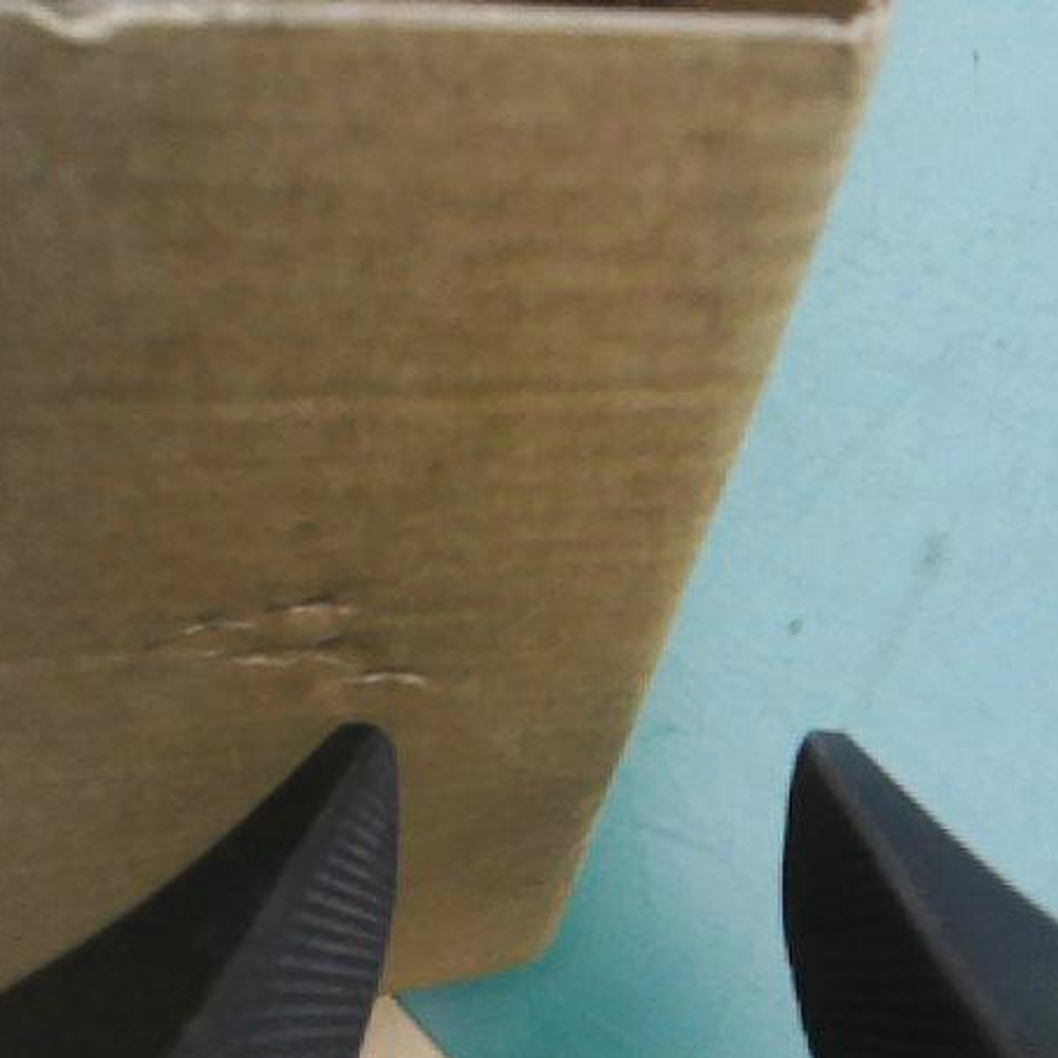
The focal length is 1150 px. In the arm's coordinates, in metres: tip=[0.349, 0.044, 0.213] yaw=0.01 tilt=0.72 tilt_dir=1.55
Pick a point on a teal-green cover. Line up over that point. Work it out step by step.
Teal-green cover: at (1047, 419)
Where the gripper would land: (561, 877)
Offset right in the picture ≈ 0.118 m
Offset up in the picture ≈ 0.112 m
Picture right, in the arm's axes = (cos(yaw), sin(yaw)) = (cos(0.01), sin(0.01)) = (1.000, 0.010)
Picture up, in the arm's axes = (-sin(yaw), cos(yaw)) = (-0.010, 1.000)
Move = offset right × picture right + offset up × picture up = 0.118 × (1.000, 0.010) + 0.112 × (-0.010, 1.000) = (0.117, 0.113) m
Target = tip + move = (0.349, 0.044) + (0.117, 0.113) = (0.466, 0.157) m
Length of the move = √(0.117² + 0.113²) = 0.163 m
Lined up already (within 0.02 m)? 0.163 ≥ 0.02, so no
